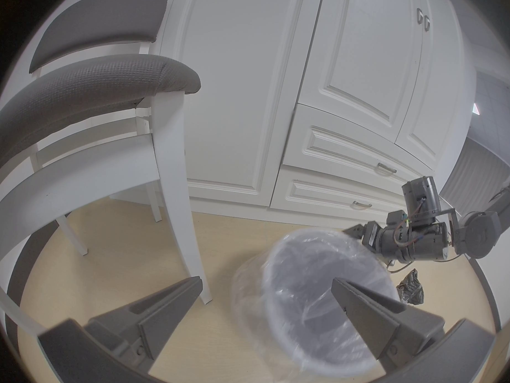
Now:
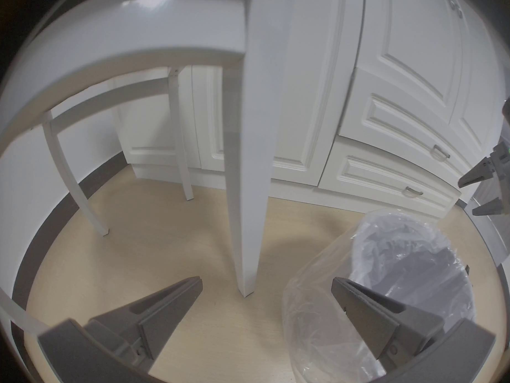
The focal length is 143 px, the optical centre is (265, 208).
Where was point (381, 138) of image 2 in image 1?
[322, 163]
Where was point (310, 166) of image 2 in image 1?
[261, 190]
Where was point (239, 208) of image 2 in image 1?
[177, 244]
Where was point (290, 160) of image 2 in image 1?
[243, 185]
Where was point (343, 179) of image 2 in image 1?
[291, 199]
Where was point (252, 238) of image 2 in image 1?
[192, 260]
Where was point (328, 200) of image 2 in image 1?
[281, 217]
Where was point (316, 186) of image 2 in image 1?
[268, 206]
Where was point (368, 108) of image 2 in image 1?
[308, 139]
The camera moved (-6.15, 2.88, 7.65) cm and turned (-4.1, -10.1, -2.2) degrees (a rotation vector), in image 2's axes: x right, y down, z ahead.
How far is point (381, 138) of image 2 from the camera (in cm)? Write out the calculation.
Match in image 1: (322, 163)
Lens distortion: too large to triangulate
Depth ≈ 30.4 cm
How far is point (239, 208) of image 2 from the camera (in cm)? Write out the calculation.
Match in image 1: (177, 244)
Lens distortion: too large to triangulate
Depth ≈ 10.1 cm
